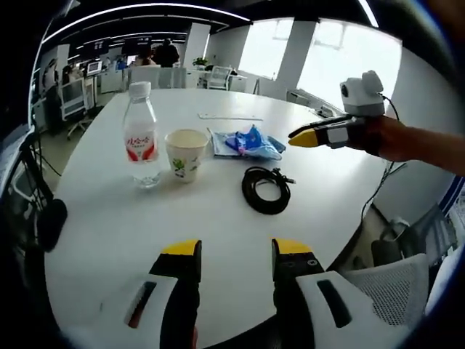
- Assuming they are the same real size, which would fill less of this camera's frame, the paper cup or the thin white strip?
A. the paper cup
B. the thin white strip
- B
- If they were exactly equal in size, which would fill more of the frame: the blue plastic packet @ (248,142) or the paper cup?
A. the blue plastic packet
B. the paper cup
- B
